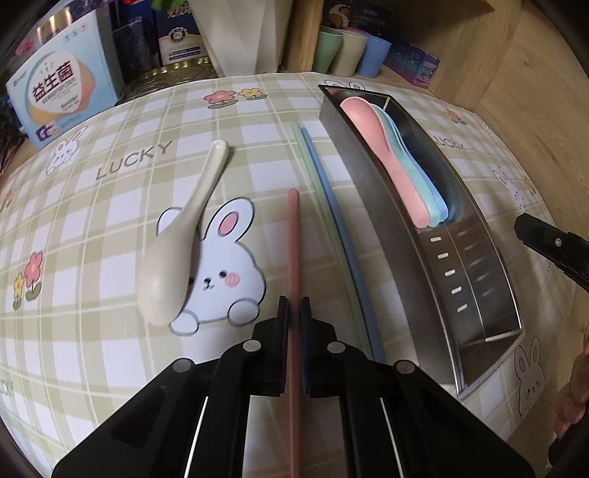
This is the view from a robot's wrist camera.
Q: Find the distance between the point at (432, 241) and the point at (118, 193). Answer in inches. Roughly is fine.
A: ~11 inches
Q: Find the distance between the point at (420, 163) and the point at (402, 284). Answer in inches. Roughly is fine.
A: ~5 inches
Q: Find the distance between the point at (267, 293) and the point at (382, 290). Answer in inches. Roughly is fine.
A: ~3 inches
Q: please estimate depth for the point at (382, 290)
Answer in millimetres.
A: ~143 millimetres
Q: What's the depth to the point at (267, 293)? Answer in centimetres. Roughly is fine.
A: ~13 centimetres
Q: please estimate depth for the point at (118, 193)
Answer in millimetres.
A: ~156 millimetres
